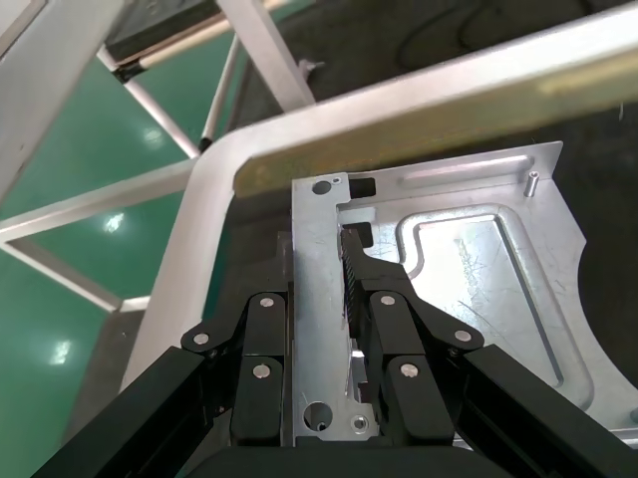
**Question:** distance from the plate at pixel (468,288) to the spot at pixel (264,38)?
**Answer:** about 0.302 m

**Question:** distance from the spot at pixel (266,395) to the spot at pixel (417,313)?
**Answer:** about 0.049 m

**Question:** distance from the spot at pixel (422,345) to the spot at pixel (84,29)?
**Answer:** about 0.227 m

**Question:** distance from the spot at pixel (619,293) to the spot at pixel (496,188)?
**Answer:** about 0.067 m

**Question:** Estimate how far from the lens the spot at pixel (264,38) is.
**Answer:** about 0.384 m

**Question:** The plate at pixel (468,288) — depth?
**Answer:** about 0.186 m

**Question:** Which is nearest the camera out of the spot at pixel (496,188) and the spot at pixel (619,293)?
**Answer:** the spot at pixel (619,293)

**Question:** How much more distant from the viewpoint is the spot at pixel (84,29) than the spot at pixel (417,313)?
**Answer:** about 0.098 m

